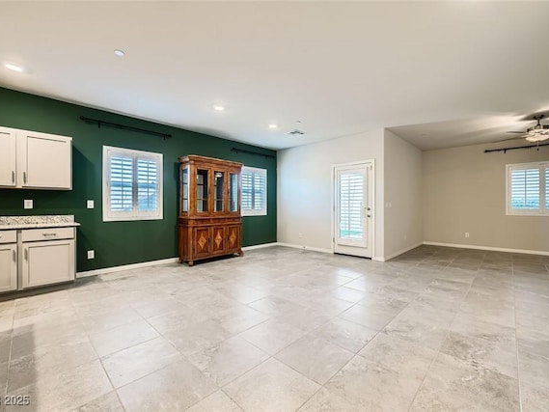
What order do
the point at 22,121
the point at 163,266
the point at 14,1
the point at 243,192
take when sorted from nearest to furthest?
the point at 14,1 < the point at 22,121 < the point at 163,266 < the point at 243,192

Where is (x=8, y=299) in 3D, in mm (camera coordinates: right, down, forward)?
(-3327, 1172, 3303)

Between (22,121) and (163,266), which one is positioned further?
(163,266)

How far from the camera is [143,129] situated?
4.88m

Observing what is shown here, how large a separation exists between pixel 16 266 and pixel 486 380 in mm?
5074

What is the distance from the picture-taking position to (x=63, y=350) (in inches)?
84.0

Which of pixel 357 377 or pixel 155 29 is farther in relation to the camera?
pixel 155 29

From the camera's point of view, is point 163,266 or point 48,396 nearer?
point 48,396

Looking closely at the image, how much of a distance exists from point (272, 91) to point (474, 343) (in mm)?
3610

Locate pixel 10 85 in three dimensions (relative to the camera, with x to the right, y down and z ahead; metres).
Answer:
(-3.58, -1.64, 3.58)

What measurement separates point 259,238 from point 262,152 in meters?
2.39

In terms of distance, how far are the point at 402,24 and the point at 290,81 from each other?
4.66 feet

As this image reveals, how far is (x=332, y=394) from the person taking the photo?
1580 mm

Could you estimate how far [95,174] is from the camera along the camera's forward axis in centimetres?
435

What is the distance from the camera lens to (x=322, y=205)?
6.39m

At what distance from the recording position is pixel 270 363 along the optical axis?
191 cm

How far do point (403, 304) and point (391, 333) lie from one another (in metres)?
0.81

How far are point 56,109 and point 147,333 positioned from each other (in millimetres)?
3803

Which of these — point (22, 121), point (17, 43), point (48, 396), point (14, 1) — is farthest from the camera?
point (22, 121)

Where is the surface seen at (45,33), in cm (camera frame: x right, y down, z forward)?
(-214, -162, 246)

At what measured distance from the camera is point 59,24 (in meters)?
2.34

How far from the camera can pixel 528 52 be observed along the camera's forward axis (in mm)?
2515

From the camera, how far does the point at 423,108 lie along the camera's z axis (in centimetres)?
405
